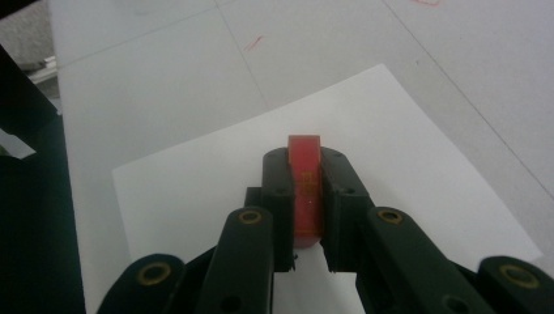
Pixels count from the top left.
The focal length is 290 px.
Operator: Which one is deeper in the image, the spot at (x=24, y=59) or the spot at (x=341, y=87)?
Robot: The spot at (x=24, y=59) is the more distant one.
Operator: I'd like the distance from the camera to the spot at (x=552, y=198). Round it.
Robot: 0.12m from the camera.
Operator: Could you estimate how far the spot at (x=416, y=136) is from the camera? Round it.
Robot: 0.13m from the camera.
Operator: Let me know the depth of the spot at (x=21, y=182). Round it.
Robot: It's roughly 0.16m from the lens.
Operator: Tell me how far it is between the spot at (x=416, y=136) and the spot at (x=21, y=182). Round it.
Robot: 0.21m
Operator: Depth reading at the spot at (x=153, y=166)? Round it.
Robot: It's roughly 0.14m from the lens.
